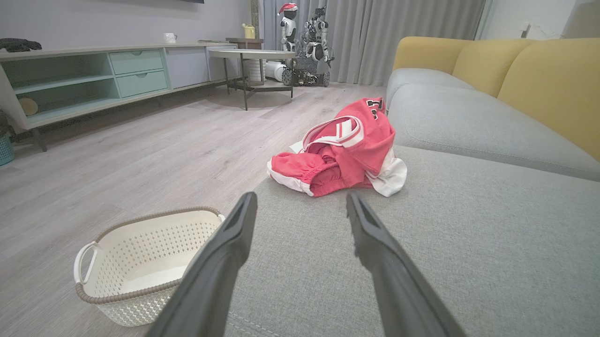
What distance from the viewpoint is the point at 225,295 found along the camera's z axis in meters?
0.069

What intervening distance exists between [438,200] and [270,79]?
3617mm

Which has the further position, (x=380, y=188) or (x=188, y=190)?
(x=188, y=190)

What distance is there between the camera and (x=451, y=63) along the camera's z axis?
2.372 m

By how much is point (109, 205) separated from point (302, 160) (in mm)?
907

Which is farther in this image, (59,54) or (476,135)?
(59,54)

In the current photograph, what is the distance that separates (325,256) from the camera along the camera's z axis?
0.251 m

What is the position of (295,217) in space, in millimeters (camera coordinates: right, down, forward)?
(-6, 51, 304)

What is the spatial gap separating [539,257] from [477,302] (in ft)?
0.353

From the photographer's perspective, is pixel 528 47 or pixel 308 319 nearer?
pixel 308 319

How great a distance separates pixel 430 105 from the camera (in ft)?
2.989

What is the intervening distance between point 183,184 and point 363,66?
3.394m

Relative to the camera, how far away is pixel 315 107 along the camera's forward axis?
2241 mm

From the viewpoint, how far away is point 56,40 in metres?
1.365

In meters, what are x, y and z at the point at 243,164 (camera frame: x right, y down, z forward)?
(-0.292, -0.076, 1.190)

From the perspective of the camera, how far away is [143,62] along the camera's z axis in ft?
5.371

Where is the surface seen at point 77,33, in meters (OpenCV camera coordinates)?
(-1.523, -0.991, 1.459)

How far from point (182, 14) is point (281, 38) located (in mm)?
1552

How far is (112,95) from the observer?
1.553 m

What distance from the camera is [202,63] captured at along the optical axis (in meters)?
2.178

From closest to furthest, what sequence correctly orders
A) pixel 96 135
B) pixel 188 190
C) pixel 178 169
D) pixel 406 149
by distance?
1. pixel 406 149
2. pixel 188 190
3. pixel 178 169
4. pixel 96 135

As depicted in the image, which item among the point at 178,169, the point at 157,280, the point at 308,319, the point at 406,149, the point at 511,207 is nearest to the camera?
the point at 308,319

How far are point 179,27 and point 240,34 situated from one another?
3.520 ft
